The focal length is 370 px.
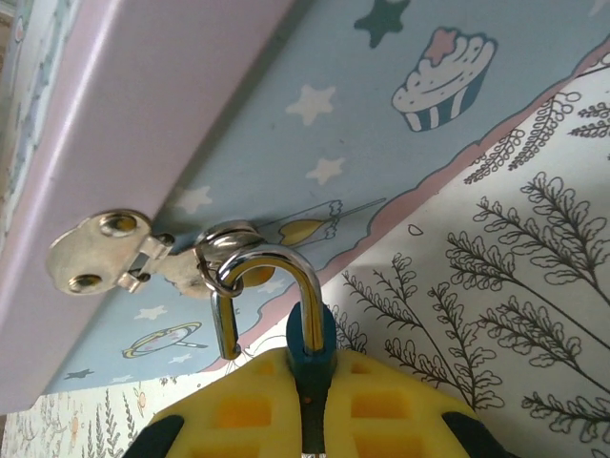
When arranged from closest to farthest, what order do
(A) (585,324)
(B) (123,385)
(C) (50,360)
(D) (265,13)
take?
(D) (265,13) < (A) (585,324) < (C) (50,360) < (B) (123,385)

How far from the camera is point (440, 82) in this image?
63 millimetres

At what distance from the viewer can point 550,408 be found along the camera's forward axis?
0.07 m

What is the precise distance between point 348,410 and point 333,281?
0.04 m

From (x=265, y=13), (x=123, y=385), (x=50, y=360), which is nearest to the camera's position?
(x=265, y=13)

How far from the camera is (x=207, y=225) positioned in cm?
7.2

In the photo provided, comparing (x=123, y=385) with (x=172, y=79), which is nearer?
(x=172, y=79)

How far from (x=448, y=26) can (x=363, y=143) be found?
0.02 metres

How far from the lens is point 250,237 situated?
7.6 centimetres

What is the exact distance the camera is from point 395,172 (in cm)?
7.7

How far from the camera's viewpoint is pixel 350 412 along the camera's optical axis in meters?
0.07

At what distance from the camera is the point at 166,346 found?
0.11 m

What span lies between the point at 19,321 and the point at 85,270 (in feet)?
0.07

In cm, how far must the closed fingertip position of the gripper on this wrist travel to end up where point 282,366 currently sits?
1.4

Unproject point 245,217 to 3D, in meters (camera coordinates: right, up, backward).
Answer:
(-0.012, 0.002, -0.074)

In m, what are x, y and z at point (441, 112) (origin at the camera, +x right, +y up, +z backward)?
(0.025, 0.021, -0.068)

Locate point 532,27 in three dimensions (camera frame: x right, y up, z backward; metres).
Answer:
(0.036, 0.032, -0.059)

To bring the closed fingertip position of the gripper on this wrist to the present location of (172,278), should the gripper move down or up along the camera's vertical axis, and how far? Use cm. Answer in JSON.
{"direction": "up", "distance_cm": 2.5}

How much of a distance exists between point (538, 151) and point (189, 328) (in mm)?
96

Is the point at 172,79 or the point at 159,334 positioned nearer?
the point at 172,79

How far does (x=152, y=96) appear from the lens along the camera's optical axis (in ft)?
0.15

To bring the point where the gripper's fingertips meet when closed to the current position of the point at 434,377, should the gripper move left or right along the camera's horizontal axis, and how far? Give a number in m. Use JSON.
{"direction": "right", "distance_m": 0.027}

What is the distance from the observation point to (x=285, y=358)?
87mm

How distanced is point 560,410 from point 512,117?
0.06m

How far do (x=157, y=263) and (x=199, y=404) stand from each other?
27mm

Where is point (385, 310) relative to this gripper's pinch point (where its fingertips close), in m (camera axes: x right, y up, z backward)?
(0.018, 0.015, -0.001)
